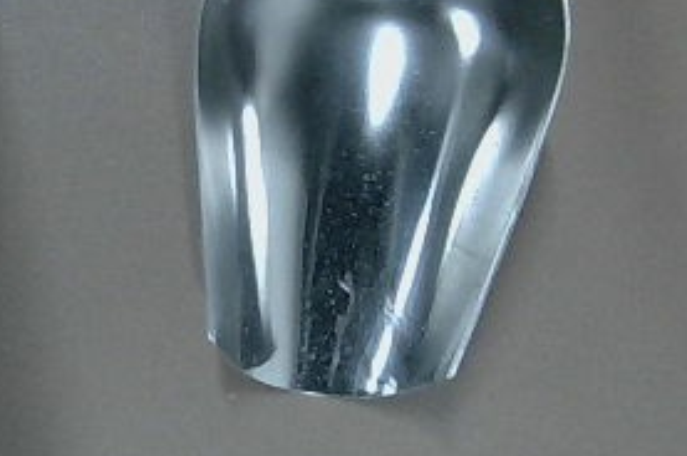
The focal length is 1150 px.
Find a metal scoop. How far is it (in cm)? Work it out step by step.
Location: (380, 189)
Opposite edges: (199, 27), (565, 60)
Apparent size = sqrt((565 - 199)**2 + (60 - 27)**2) = 367 px
Real size ~ 9.7 cm
Distance = focal length * real size / apparent size = 1150 * 9.7 / 367 = 30.4 cm
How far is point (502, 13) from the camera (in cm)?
30.1
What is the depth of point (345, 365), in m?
0.323
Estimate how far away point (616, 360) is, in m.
0.337
